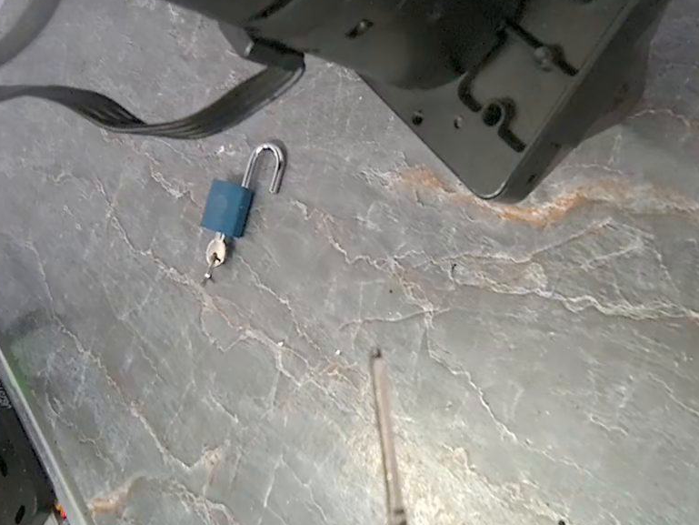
depth of the spot at pixel [158, 84] (mm): 389
depth of the spot at pixel [403, 357] (mm): 256
depth of the spot at pixel [84, 269] (mm): 400
depth of the spot at pixel [404, 462] (mm): 248
depth of the spot at pixel [592, 257] (mm): 216
depth of the spot at pixel [98, 502] (mm): 354
straight-line distance the spot at pixel [98, 502] to the spot at pixel [158, 84] (mm): 230
the spot at pixel [122, 87] distance to camera (mm): 411
